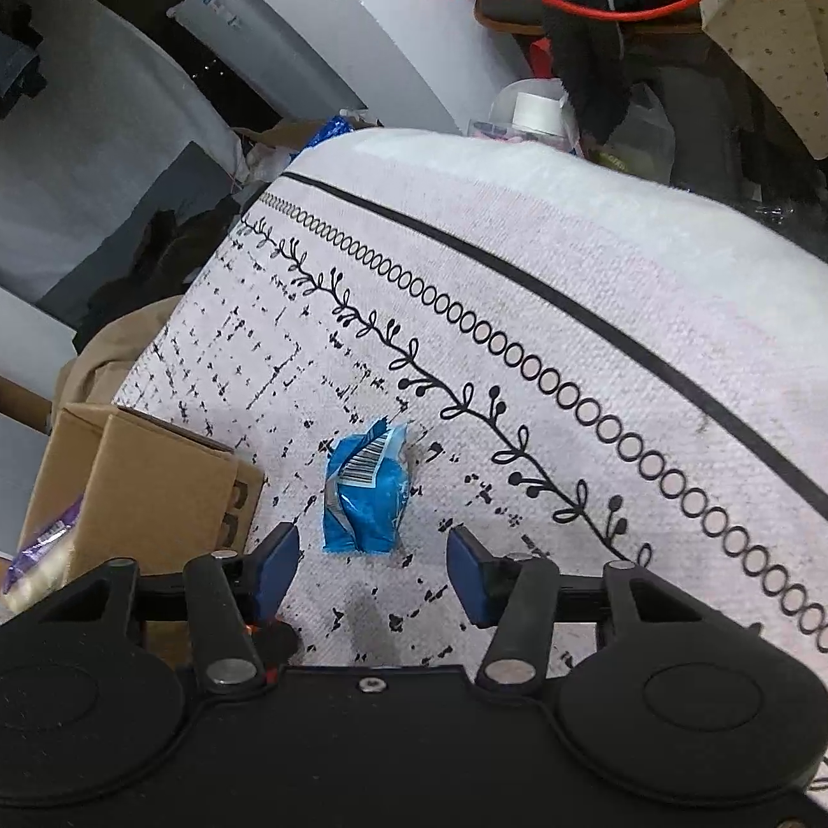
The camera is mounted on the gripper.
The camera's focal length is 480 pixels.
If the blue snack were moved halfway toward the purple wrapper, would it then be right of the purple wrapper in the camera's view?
yes
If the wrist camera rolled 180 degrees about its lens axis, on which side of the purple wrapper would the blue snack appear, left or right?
left
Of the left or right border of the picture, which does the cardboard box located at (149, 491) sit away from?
right
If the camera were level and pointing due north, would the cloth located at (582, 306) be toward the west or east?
east
